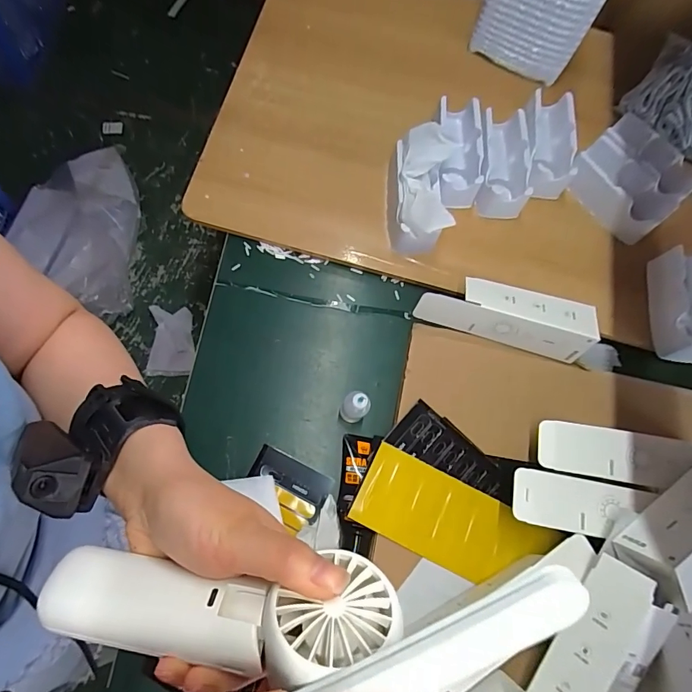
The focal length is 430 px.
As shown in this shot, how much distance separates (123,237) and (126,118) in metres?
0.511

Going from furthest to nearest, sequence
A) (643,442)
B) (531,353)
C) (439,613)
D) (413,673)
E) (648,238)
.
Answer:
(648,238)
(531,353)
(643,442)
(439,613)
(413,673)

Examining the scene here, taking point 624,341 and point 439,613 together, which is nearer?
point 439,613

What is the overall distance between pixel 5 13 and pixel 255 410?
163.1 centimetres

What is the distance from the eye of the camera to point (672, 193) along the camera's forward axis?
0.749 meters

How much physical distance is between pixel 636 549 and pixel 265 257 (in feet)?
1.962

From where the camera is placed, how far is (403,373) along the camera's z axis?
2.060 ft

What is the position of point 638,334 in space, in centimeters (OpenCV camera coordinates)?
(44.9, -1.5, 72.4)

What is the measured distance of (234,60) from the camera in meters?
1.542

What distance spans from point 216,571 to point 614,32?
3.785 ft

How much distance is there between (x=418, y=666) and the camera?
0.138m

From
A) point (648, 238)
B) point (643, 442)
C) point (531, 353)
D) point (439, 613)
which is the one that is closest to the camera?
point (439, 613)

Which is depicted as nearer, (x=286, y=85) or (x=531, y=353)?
(x=531, y=353)

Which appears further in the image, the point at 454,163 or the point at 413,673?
the point at 454,163

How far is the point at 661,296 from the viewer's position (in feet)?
2.294

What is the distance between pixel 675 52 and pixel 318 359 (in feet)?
2.759

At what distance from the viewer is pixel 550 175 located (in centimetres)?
72.4

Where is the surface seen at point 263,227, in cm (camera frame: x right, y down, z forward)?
(-13.3, -18.3, 67.9)

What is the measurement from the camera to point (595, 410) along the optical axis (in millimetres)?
656

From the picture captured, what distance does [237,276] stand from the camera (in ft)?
2.182

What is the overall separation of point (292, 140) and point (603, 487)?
67.5cm

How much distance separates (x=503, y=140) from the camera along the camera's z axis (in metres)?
0.758

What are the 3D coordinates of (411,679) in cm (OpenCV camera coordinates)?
(2.1, 11.0, 13.8)
